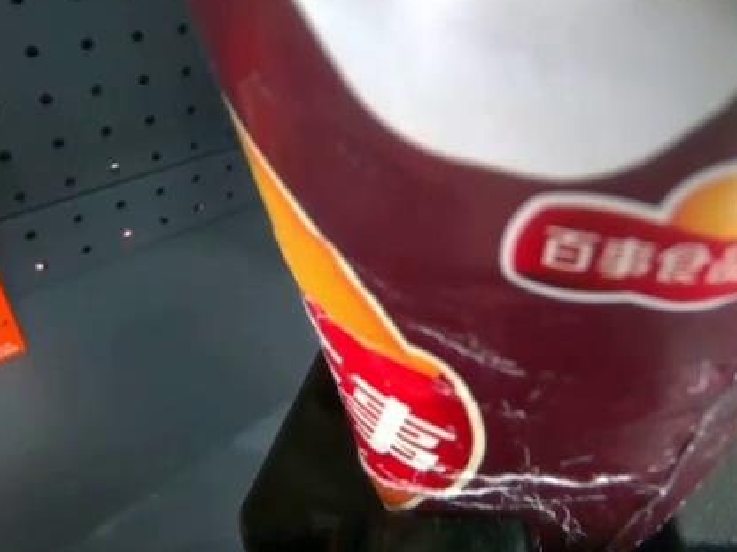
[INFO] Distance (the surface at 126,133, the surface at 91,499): 18.8 cm
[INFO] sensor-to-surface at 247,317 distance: 36.3 cm
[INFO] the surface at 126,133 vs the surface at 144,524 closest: The surface at 144,524
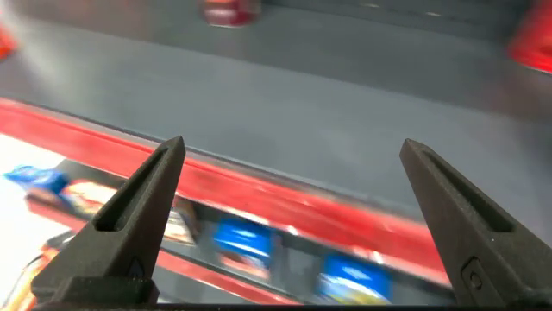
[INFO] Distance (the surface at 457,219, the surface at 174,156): 10.1 cm
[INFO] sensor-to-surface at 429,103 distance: 31.2 cm
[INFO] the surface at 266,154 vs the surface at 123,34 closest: The surface at 266,154
